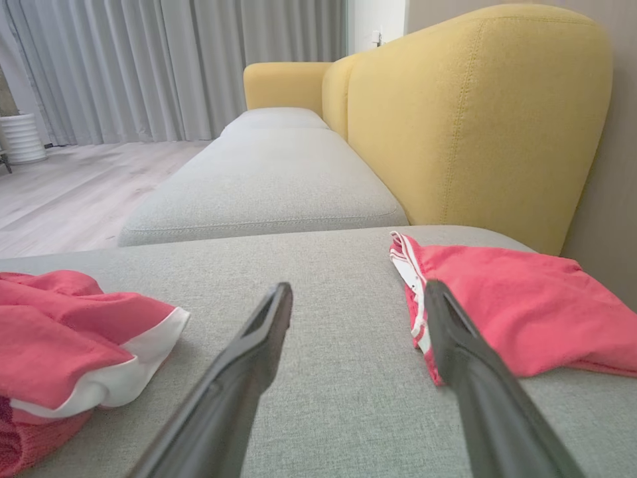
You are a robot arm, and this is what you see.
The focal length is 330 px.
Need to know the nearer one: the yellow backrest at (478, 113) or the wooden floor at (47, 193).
The yellow backrest, by the look of it.
